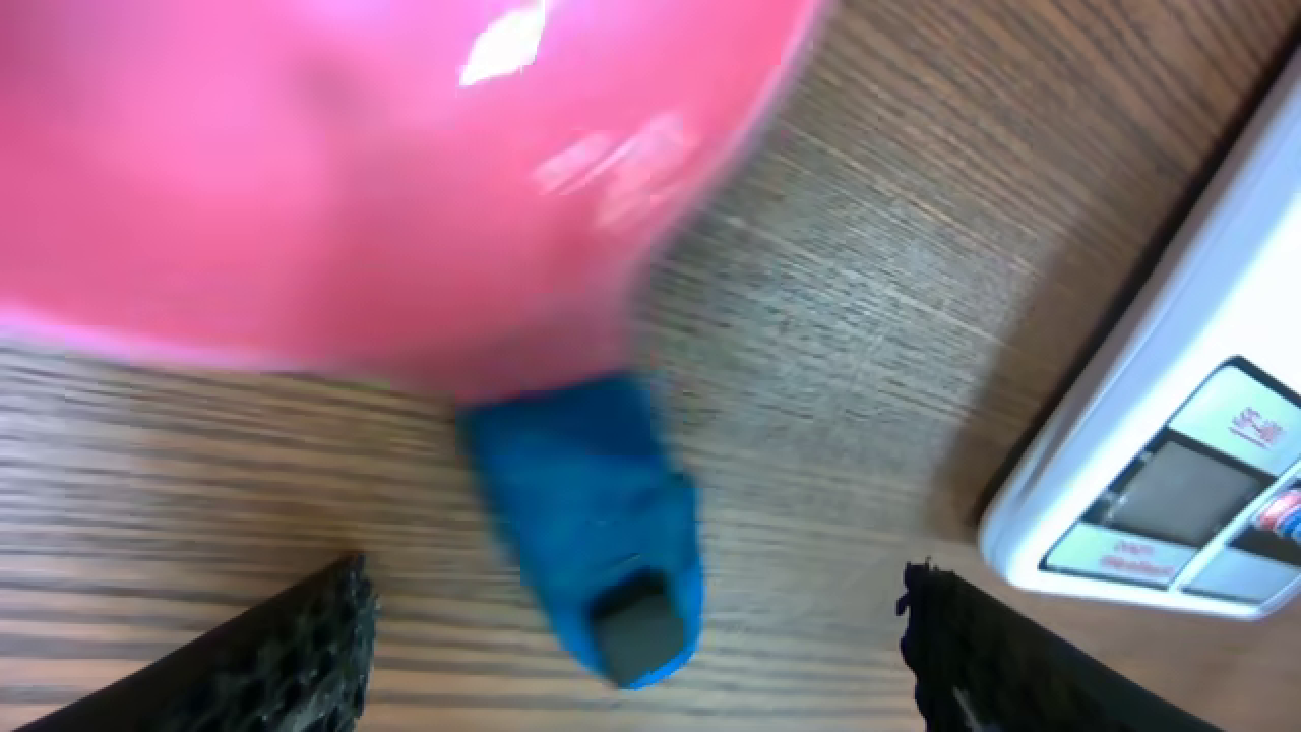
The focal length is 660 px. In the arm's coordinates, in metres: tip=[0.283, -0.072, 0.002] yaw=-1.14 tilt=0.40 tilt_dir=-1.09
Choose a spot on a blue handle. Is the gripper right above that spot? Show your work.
Blue handle: at (592, 537)
Spot straight below the gripper: (637, 584)
Error right in the image ≈ -0.006 m
Error up in the image ≈ 0.008 m
Image right, in the arm's axes = (cos(yaw), sin(yaw)) = (cos(-1.14), sin(-1.14)) = (0.418, -0.909)
Image up, in the arm's axes = (-sin(yaw), cos(yaw)) = (0.909, 0.418)
Move = error right × image right + error up × image up = -0.006 × (0.418, -0.909) + 0.008 × (0.909, 0.418) = (0.005, 0.009) m
New position = tip + move = (0.283, -0.072) + (0.005, 0.009) = (0.288, -0.063) m
Distance to move = √(0.005² + 0.009²) = 0.010 m
Lined up (within 0.02 m)? 0.010 < 0.02, so yes
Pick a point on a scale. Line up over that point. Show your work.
Scale: at (1200, 468)
Spot straight below the gripper: (637, 584)
Error right in the image ≈ 0.127 m
Error up in the image ≈ -0.007 m (measured parallel to the ground, though from here the point appears above the landing spot)
Image right, in the arm's axes = (cos(yaw), sin(yaw)) = (cos(-1.14), sin(-1.14)) = (0.418, -0.909)
Image up, in the arm's axes = (-sin(yaw), cos(yaw)) = (0.909, 0.418)
Move = error right × image right + error up × image up = 0.127 × (0.418, -0.909) + (-0.007) × (0.909, 0.418) = (0.047, -0.118) m
New position = tip + move = (0.283, -0.072) + (0.047, -0.118) = (0.330, -0.190) m
Distance to move = √(0.047² + (-0.118)²) = 0.127 m
Lined up to begin with (within 0.02 m)? 0.127 ≥ 0.02, so no
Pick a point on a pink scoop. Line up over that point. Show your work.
Pink scoop: at (368, 163)
Spot straight below the gripper: (637, 584)
Error right in the image ≈ -0.027 m
Error up in the image ≈ 0.060 m
Image right, in the arm's axes = (cos(yaw), sin(yaw)) = (cos(-1.14), sin(-1.14)) = (0.418, -0.909)
Image up, in the arm's axes = (-sin(yaw), cos(yaw)) = (0.909, 0.418)
Move = error right × image right + error up × image up = -0.027 × (0.418, -0.909) + 0.060 × (0.909, 0.418) = (0.043, 0.050) m
New position = tip + move = (0.283, -0.072) + (0.043, 0.050) = (0.326, -0.022) m
Distance to move = √(0.043² + 0.050²) = 0.066 m
Lined up to begin with (within 0.02 m)? 0.066 ≥ 0.02, so no
